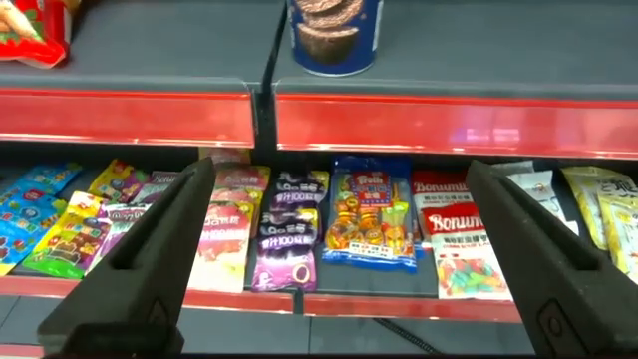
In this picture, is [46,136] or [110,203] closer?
[46,136]

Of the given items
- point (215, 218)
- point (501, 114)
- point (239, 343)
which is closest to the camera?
point (501, 114)

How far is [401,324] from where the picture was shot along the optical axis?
887 millimetres

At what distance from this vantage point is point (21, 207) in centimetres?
65.5

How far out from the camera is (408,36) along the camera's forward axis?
0.874 feet

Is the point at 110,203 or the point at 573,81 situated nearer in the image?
the point at 573,81

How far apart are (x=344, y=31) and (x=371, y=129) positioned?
0.07 meters

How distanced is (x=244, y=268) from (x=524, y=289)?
513mm

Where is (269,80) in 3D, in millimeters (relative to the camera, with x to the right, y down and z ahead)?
(-36, -83, 247)

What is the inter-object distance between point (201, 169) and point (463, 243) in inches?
21.29

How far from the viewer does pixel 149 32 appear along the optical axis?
286 mm

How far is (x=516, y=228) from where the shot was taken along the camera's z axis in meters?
0.10

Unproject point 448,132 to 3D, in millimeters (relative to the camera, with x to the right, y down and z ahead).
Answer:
(92, -40, 229)

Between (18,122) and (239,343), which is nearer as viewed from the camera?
(18,122)

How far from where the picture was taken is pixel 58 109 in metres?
0.24

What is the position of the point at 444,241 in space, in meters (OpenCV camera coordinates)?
(0.219, 0.090, 0.563)

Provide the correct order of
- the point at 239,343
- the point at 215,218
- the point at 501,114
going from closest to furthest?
the point at 501,114, the point at 215,218, the point at 239,343

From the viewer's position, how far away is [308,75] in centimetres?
23.5

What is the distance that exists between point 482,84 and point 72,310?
0.25m

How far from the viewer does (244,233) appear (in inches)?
22.76

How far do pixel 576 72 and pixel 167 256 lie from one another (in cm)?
28.7

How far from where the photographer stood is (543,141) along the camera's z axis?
8.97 inches
